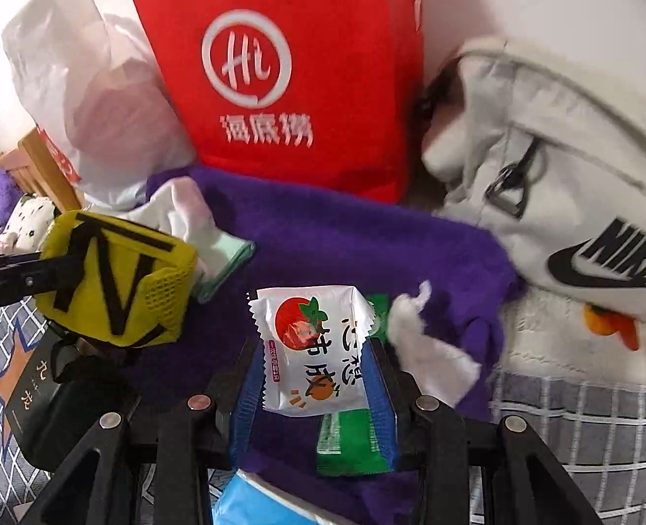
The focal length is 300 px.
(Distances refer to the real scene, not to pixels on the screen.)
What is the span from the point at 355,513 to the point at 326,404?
61 mm

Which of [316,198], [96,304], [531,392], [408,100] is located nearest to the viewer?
[96,304]

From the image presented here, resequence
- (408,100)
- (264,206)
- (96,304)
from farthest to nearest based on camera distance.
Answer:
(264,206) > (408,100) > (96,304)

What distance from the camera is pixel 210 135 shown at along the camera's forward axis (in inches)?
10.82

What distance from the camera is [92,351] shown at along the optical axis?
0.548ft

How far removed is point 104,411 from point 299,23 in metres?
0.321

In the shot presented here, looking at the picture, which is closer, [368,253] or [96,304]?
[96,304]

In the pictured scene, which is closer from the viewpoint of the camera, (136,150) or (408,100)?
(408,100)

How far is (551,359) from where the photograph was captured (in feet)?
0.573

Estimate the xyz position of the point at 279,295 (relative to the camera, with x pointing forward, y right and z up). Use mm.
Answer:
(126, -18, -14)

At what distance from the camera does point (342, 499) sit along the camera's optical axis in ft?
0.388

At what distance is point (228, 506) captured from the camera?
102mm

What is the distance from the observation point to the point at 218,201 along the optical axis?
304mm

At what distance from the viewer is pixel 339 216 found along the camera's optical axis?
25.8 centimetres

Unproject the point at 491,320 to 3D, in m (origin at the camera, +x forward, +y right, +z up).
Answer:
(0.167, 0.106, -0.036)

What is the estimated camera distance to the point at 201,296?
0.780 feet

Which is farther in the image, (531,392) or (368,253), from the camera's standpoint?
(368,253)

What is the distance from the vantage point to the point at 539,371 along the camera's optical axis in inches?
6.73

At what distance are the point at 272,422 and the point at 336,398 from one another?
0.078m

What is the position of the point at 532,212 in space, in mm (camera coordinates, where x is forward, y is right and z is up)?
(175, 149, 36)

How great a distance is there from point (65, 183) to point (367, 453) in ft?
3.332

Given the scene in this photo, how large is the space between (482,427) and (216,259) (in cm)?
23.8

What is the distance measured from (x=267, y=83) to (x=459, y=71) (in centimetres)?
14.5
